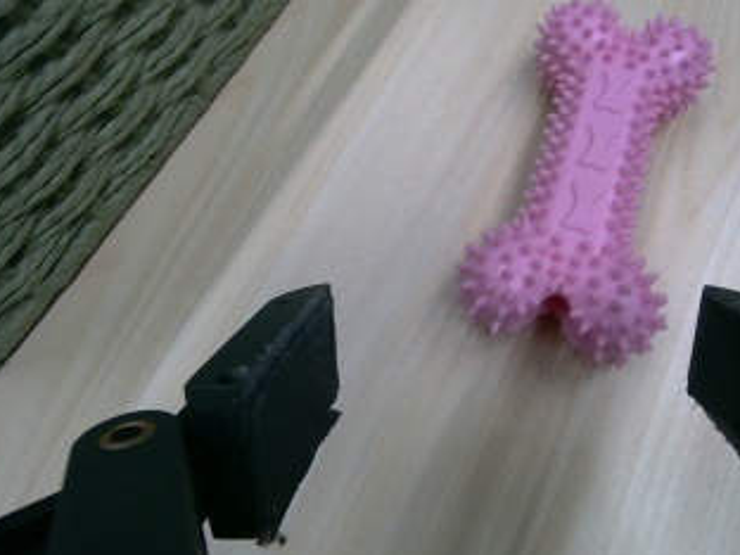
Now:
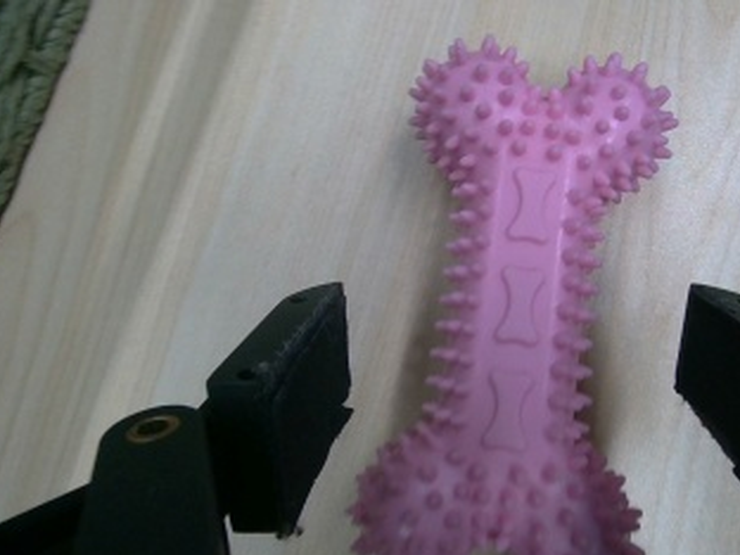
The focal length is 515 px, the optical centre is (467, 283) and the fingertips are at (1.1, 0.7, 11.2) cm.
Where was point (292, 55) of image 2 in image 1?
[448, 12]
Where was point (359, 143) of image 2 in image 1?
[486, 70]
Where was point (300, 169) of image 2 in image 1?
[442, 79]
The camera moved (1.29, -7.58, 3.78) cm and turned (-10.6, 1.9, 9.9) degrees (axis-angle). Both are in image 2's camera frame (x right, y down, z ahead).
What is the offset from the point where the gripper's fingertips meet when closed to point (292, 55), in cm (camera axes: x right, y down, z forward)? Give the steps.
Same point in image 1: (448, 12)
Lens distortion: small
With the camera's turn undone = (448, 12) rotated by (10.6, -1.9, -9.9) degrees = (366, -115)
Parallax in y = -115 − 55 = -170 px
Pixels from centre = -115 − 283 = -398 px
Depth = (focal length × move down − pixels from centre × move ahead) ÷ parallax = (515 × (-7.58) − (-398) × 3.78) ÷ (-170) = (-3903.7 − (-1504.44)) ÷ (-170) = -2399.26 ÷ (-170) = 14.1 cm
Right of the camera = (x − centre x) × depth ÷ focal length = (292 − 467) × 14.1 ÷ 515 = -4.8 cm
Down from the camera = (y − centre y) × depth ÷ focal length = (55 − 283) × 14.1 ÷ 515 = -6.2 cm
Offset = (right, down, depth) − fingertips = (-4.8, -6.2, 14.1) − (1.1, 0.7, 11.2) = (-5.9, -6.9, 2.9) cm
Would closing now pinch that exact spot? no
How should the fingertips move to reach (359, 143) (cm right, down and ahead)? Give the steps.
Same point in image 1: (486, 70)
Lens distortion: small
With the camera's turn undone = (486, 70) rotated by (10.6, -1.9, -9.9) degrees = (421, -51)
Parallax in y = -51 − 143 = -194 px
Pixels from centre = -51 − 283 = -334 px
Depth = (focal length × move down − pixels from centre × move ahead) ÷ parallax = (515 × (-7.58) − (-334) × 3.78) ÷ (-194) = (-3903.7 − (-1262.52)) ÷ (-194) = -2641.18 ÷ (-194) = 13.6 cm
Right of the camera = (x − centre x) × depth ÷ focal length = (359 − 467) × 13.6 ÷ 515 = -2.9 cm
Down from the camera = (y − centre y) × depth ÷ focal length = (143 − 283) × 13.6 ÷ 515 = -3.7 cm
Offset = (right, down, depth) − fingertips = (-2.9, -3.7, 13.6) − (1.1, 0.7, 11.2) = (-4.0, -4.4, 2.4) cm
Would closing now pinch that exact spot? no
